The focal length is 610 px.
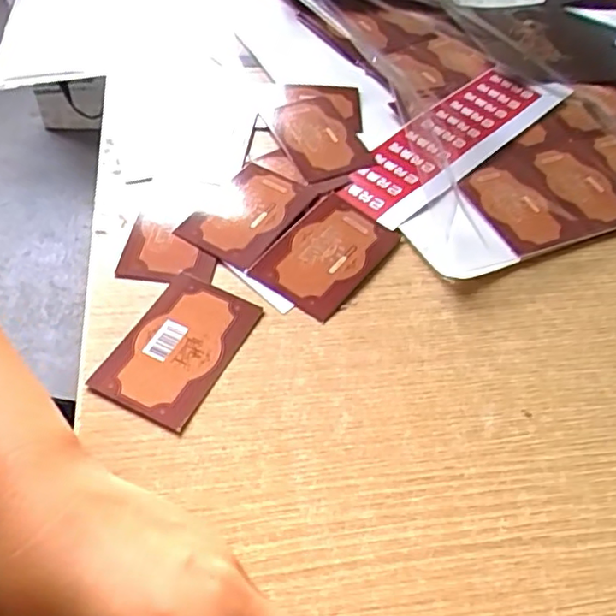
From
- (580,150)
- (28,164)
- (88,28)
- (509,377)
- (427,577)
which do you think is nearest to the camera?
(427,577)

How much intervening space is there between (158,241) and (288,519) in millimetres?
180

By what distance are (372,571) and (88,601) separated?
12.2 centimetres

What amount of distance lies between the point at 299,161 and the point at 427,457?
222 mm

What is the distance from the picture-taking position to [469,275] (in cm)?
35.5

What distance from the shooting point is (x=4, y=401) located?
8.34 inches

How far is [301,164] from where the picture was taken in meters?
0.41

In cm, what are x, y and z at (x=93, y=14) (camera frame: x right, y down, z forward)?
(-23.5, -32.1, 66.3)

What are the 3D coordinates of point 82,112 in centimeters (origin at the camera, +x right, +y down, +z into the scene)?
(-61.1, -53.0, 164.1)

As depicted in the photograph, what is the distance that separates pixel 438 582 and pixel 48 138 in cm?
178.1

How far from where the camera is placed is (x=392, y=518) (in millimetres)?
267

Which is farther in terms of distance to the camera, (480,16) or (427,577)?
(480,16)

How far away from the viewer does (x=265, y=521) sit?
26.2 centimetres

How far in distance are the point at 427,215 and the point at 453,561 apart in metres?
0.21

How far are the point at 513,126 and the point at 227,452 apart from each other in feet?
1.07

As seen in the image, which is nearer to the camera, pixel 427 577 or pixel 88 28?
pixel 427 577

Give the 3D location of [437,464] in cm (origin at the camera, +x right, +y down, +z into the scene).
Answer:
(6.1, 7.4, 28.4)

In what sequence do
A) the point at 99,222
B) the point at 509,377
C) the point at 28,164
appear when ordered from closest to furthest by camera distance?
the point at 509,377
the point at 99,222
the point at 28,164

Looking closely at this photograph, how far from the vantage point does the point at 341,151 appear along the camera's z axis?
41.8 cm

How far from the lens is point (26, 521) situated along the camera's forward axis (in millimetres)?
182

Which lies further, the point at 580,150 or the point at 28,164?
the point at 28,164

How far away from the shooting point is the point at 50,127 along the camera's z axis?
5.629ft

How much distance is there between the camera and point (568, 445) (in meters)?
0.29
